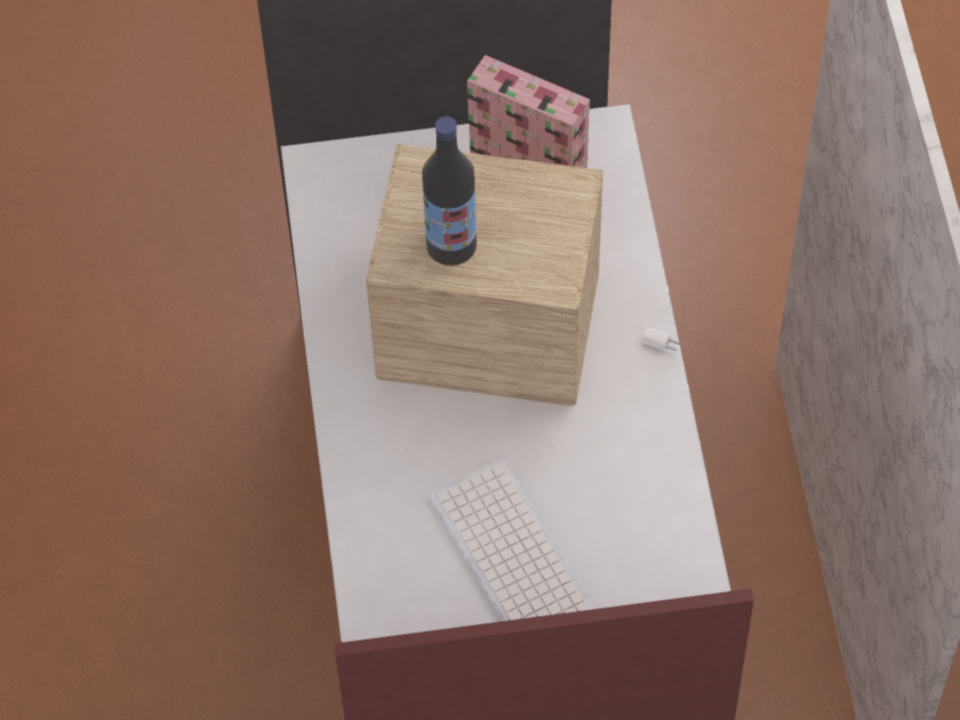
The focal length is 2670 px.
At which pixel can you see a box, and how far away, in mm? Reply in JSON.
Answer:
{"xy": [525, 117], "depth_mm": 4163}

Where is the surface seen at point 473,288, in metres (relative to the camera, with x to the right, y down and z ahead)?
(-0.010, -0.106, 3.960)

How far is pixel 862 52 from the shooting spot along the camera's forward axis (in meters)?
4.14

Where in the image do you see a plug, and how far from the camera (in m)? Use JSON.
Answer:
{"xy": [658, 339], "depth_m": 4.216}

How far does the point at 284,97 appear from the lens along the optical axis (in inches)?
186.57

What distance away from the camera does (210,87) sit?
224.18 inches

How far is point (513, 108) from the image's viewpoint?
4.16 meters

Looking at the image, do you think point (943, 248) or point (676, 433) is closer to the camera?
point (943, 248)

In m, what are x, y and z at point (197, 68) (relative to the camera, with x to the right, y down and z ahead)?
(-0.604, -0.624, 5.721)

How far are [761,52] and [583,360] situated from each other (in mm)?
1698

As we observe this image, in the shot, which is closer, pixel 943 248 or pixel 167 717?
pixel 943 248

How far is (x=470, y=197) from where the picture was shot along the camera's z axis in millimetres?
3858

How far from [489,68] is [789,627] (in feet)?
4.57

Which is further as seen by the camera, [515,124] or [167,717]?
[167,717]

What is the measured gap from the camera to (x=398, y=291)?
3.98 metres

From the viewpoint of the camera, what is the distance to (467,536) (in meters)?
4.05

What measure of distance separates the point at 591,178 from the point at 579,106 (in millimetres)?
139

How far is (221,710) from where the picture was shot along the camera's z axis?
16.231ft

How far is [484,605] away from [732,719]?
48.9 cm
